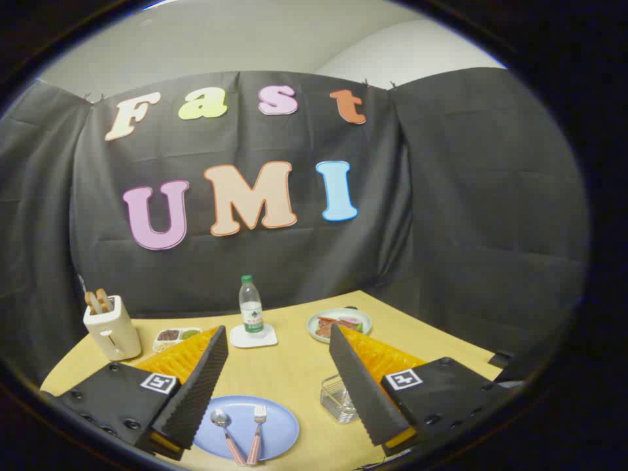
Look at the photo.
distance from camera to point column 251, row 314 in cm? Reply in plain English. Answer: Point column 251, row 314 sits about 55.5 centimeters away.
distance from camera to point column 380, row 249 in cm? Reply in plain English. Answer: Point column 380, row 249 sits about 98.9 centimeters away.
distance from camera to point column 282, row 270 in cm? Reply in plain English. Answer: Point column 282, row 270 sits about 85.2 centimeters away.
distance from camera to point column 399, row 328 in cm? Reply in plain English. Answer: Point column 399, row 328 sits about 57.4 centimeters away.
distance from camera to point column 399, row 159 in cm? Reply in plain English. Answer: Point column 399, row 159 sits about 102.3 centimeters away.
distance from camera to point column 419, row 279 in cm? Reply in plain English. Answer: Point column 419, row 279 sits about 101.3 centimeters away.
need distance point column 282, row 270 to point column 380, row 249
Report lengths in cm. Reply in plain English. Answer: It comes to 47.2 centimeters.
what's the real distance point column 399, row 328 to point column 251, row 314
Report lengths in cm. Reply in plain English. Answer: Looks like 45.5 centimeters.
